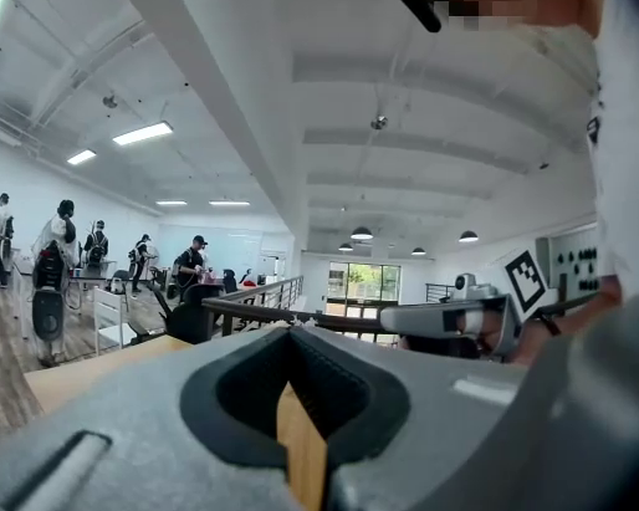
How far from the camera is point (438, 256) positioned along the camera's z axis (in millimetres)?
6475

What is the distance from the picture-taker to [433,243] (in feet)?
21.55

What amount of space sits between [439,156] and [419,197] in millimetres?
1881

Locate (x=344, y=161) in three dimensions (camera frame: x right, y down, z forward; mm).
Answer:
(642, -2174, 4044)

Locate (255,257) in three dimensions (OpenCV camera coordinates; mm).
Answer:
(-2013, 99, 5676)

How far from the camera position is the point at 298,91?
216.5cm

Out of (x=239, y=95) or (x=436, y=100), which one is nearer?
(x=239, y=95)

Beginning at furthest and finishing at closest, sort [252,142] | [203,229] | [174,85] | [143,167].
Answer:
[203,229] > [143,167] > [174,85] > [252,142]

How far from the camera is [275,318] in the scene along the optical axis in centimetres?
102.3

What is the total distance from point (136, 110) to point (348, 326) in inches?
179.67

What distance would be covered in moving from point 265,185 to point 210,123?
2190 mm

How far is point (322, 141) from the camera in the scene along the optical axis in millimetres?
3269

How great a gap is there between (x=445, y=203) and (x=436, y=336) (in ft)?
22.58

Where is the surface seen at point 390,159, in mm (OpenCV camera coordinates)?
(1686, -2129, 3890)

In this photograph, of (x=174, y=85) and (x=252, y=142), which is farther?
(x=174, y=85)

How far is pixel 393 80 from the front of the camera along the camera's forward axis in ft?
5.99

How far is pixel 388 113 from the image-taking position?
8.473 ft

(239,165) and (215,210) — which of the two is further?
(215,210)

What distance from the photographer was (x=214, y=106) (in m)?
0.82

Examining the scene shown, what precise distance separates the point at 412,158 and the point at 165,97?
496.5 centimetres

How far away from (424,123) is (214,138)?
410.4 centimetres

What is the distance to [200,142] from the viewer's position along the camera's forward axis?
121.77 inches

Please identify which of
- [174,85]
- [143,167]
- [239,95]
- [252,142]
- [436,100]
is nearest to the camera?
[239,95]
